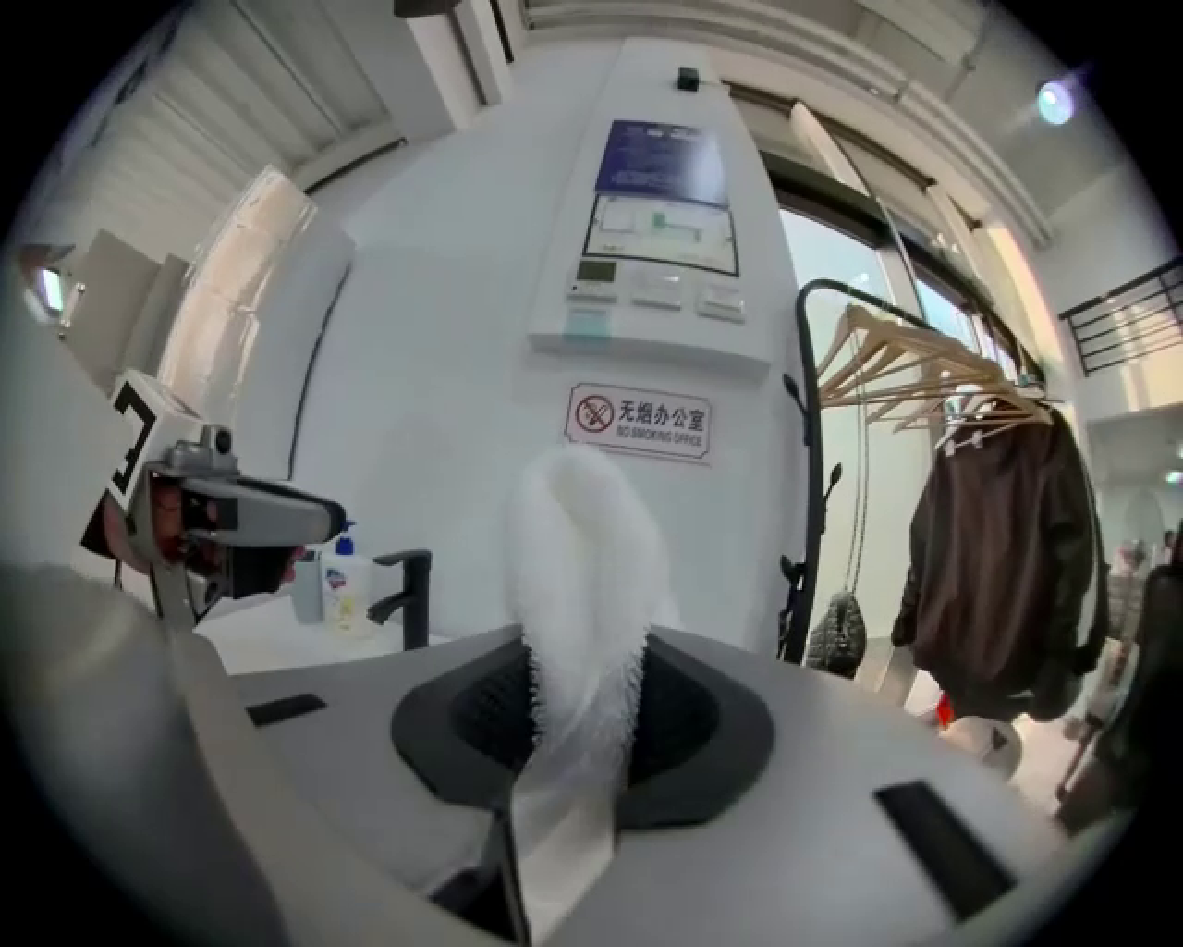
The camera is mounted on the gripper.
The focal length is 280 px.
Is there a wall sign in view? Yes or no?
yes
Locate a wall panel and estimate the distance from the camera (millimeters).
(651, 232), 433 mm
